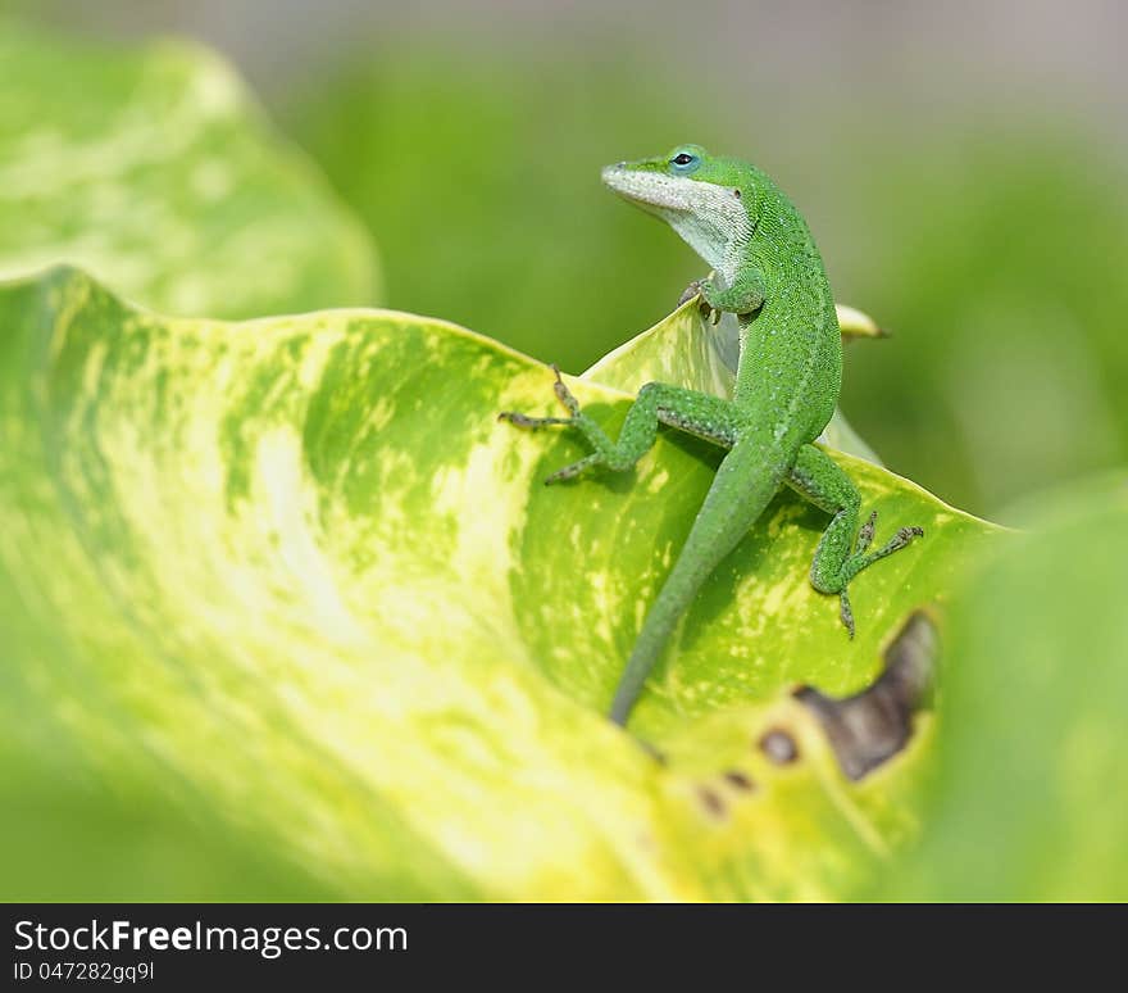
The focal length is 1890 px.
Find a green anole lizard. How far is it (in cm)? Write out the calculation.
Position in the image: (762, 386)
Opposite edges: (623, 720), (731, 161)
Size in the image = sqrt((731 - 623)**2 + (720 - 161)**2) = 569 px
Actual size ~ 7.8 cm
Depth = focal length * actual size / size in the image = 1890 * 7.8 / 569 = 25.9 cm
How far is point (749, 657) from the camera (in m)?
0.178
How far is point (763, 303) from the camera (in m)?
0.283
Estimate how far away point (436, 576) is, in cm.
17.1
